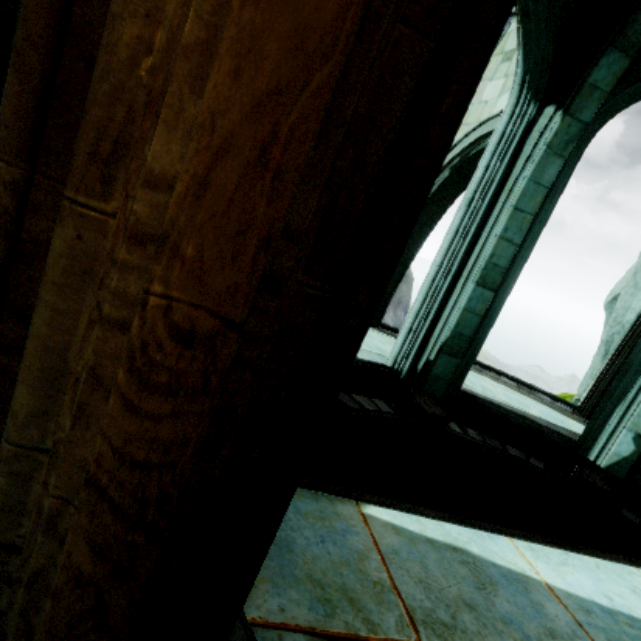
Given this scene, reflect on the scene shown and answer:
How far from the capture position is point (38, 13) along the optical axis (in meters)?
1.04

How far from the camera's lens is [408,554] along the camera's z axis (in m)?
3.76

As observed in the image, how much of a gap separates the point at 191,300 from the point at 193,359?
117 millimetres

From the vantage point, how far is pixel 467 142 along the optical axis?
370 inches

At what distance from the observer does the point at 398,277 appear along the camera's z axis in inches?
454

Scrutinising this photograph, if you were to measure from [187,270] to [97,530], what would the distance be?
0.59m

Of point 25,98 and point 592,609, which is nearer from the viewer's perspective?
point 25,98

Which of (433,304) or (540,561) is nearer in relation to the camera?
(540,561)

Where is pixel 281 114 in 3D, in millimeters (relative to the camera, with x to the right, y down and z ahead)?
(-69, -344, 849)

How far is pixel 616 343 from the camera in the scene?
12116mm

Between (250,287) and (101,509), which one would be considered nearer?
(250,287)

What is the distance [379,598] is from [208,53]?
10.7 feet

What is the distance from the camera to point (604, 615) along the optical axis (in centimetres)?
409

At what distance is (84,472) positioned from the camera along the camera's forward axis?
1036 millimetres

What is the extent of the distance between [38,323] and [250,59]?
0.74 metres

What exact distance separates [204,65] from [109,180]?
327 mm

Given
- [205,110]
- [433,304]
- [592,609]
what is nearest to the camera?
[205,110]

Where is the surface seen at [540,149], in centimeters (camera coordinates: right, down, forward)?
(315, -245, 757)

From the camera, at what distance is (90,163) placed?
1019 mm

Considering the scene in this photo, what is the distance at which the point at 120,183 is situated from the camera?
41.1 inches

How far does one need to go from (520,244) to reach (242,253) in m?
8.00

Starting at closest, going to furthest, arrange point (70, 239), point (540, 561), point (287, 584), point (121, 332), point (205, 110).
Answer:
point (205, 110)
point (121, 332)
point (70, 239)
point (287, 584)
point (540, 561)

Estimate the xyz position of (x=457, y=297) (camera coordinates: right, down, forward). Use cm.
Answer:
(214, -35, 814)
